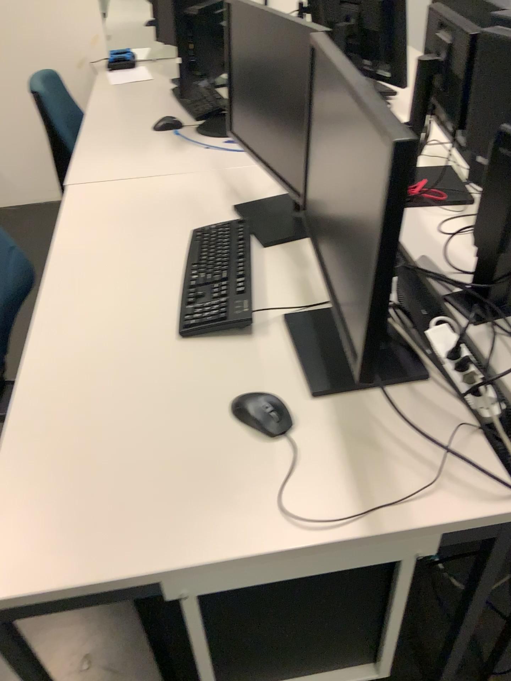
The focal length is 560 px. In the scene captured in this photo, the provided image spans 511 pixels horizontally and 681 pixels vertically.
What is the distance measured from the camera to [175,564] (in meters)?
0.77

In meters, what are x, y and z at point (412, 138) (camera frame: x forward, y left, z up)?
(0.61, -0.17, 0.21)

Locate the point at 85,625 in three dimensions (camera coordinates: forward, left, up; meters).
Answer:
(1.44, 0.43, -0.75)

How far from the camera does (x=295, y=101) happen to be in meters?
1.18

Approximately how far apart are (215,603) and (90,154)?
170 centimetres

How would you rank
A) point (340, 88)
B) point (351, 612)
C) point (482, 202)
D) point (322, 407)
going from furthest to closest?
1. point (482, 202)
2. point (351, 612)
3. point (322, 407)
4. point (340, 88)

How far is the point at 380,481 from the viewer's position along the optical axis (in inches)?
34.4

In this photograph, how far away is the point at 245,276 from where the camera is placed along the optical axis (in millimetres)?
1284

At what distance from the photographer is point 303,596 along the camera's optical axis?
101 centimetres

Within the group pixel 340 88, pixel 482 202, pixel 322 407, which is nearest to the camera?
pixel 340 88

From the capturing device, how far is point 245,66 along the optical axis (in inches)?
60.4

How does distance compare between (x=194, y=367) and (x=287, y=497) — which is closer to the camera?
(x=287, y=497)

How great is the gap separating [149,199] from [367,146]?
118 centimetres

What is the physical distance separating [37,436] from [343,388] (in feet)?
1.76

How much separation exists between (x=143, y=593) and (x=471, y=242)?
3.58 feet

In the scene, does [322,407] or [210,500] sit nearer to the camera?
[210,500]

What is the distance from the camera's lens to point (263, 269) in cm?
138

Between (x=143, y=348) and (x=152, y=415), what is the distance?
0.20m

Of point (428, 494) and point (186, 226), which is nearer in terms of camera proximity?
point (428, 494)

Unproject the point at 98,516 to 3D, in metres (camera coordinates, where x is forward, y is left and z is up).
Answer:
(0.85, 0.23, -0.27)

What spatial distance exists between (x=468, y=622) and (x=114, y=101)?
2.54m

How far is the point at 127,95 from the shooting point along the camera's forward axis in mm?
2721

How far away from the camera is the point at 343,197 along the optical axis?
2.48 ft
